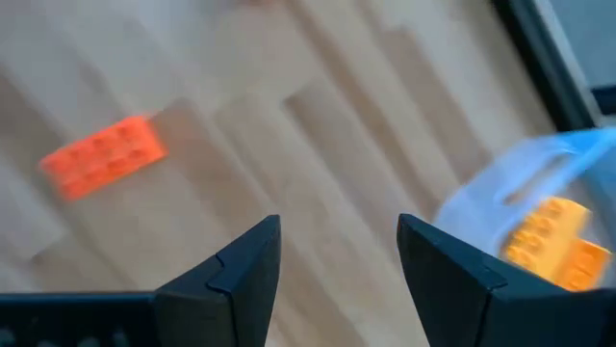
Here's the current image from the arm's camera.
(1) How should I move, left or right, to get my gripper in line with the orange block at 101,158? Reply in plain English.
Solution: Left.
